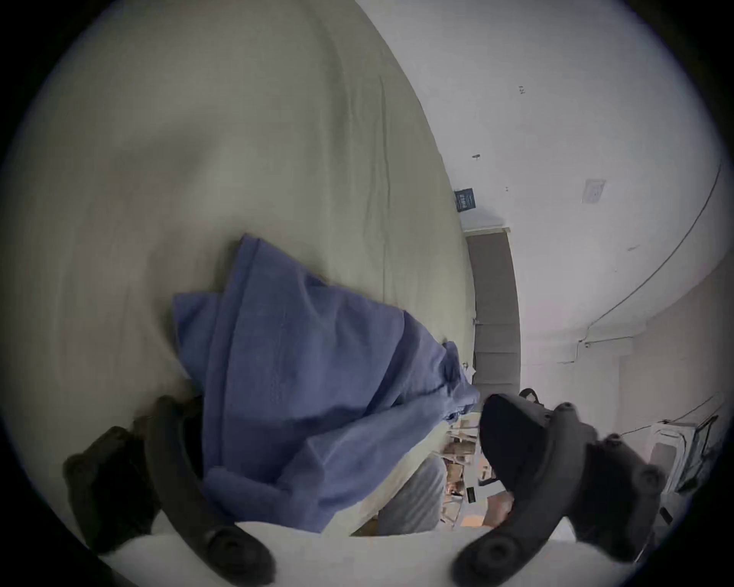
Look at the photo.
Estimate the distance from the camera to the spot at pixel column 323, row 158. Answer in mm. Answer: The depth of the spot at pixel column 323, row 158 is 141mm.
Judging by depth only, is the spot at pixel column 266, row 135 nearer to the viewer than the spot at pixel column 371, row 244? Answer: Yes.
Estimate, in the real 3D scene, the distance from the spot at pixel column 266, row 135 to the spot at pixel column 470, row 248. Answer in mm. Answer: The 3D distance between the spot at pixel column 266, row 135 and the spot at pixel column 470, row 248 comes to 1409mm.
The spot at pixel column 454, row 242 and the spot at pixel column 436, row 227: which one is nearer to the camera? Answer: Of the spot at pixel column 454, row 242 and the spot at pixel column 436, row 227, nearest the camera position is the spot at pixel column 436, row 227.
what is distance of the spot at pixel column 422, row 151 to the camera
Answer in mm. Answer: The spot at pixel column 422, row 151 sits 461mm from the camera.
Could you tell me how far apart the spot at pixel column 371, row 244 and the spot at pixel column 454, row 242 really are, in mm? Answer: Going straight from the spot at pixel column 371, row 244 to the spot at pixel column 454, row 242 covers 652mm.
